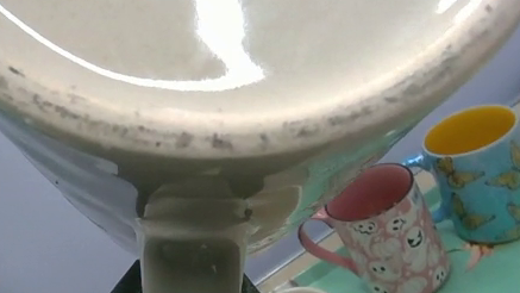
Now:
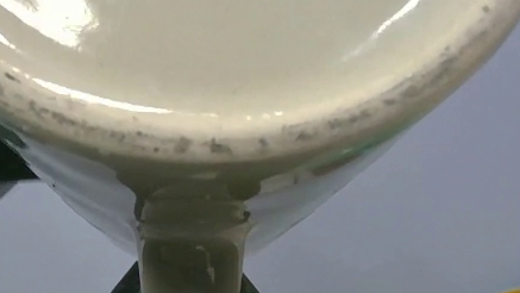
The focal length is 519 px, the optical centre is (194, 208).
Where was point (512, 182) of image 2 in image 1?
hidden
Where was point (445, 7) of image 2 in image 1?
moved
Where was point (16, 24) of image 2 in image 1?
moved
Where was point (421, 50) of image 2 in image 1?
moved
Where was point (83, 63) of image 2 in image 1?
moved
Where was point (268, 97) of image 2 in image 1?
moved
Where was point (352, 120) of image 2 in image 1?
moved
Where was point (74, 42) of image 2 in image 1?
moved
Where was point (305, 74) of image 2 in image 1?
moved
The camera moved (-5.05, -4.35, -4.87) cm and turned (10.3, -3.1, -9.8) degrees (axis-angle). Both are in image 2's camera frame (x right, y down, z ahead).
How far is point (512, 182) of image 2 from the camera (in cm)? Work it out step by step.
Match in image 1: hidden, so can't triangulate
Depth ≈ 74.0 cm
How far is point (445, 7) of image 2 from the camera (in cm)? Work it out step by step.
Match in image 1: it moved, so can't triangulate
Depth ≈ 6.5 cm
